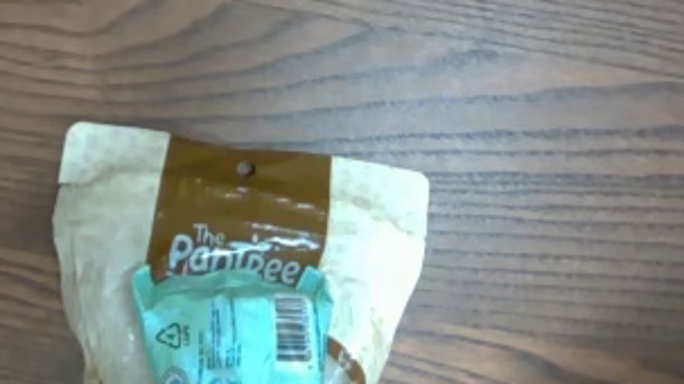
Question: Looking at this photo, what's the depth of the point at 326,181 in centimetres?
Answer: 30.6 cm

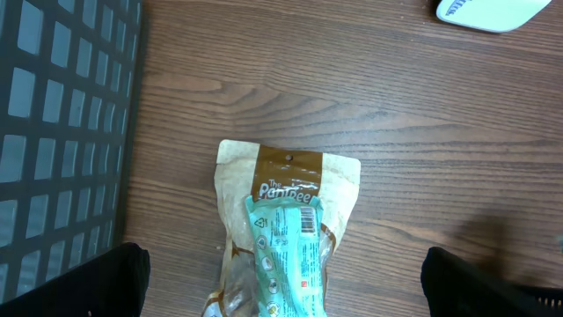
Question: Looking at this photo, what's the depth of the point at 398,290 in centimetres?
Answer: 31.2 cm

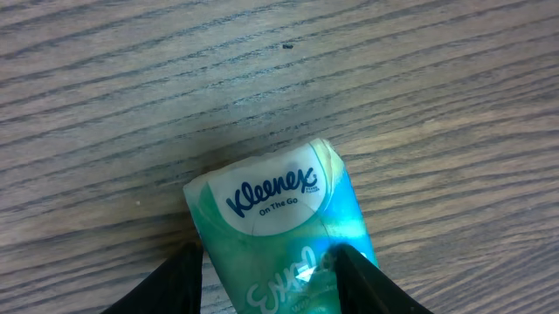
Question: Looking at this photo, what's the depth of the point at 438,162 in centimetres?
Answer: 13.0 cm

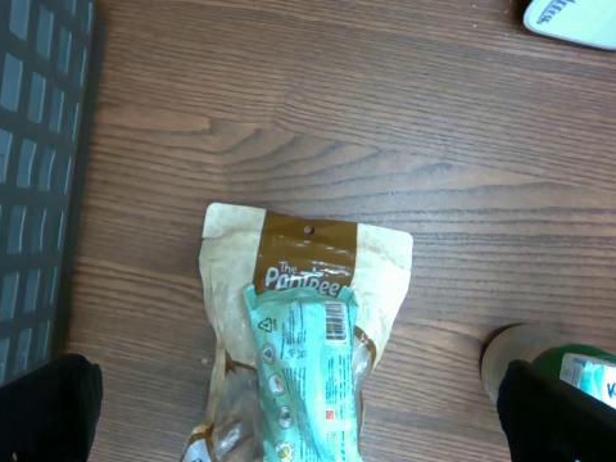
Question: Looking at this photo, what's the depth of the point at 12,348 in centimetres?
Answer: 22.3 cm

